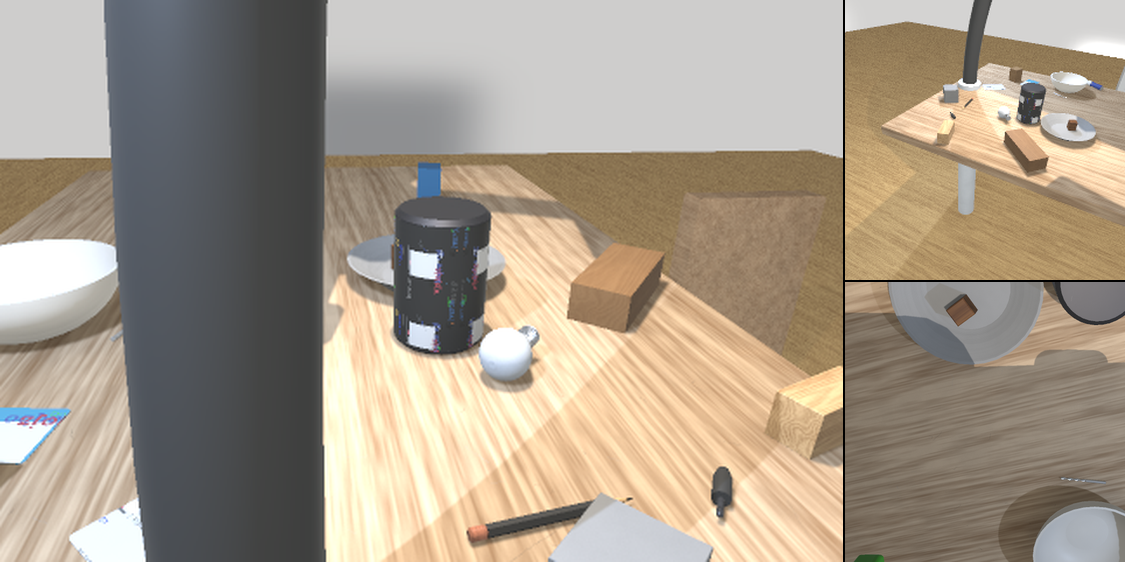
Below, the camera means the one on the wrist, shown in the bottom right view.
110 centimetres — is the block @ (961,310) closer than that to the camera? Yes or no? yes
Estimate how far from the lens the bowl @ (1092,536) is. The bowl @ (1092,536) sits 58.7 centimetres from the camera.
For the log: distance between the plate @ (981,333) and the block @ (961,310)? The real-world distance between the plate @ (981,333) and the block @ (961,310) is approximately 4.2 centimetres.
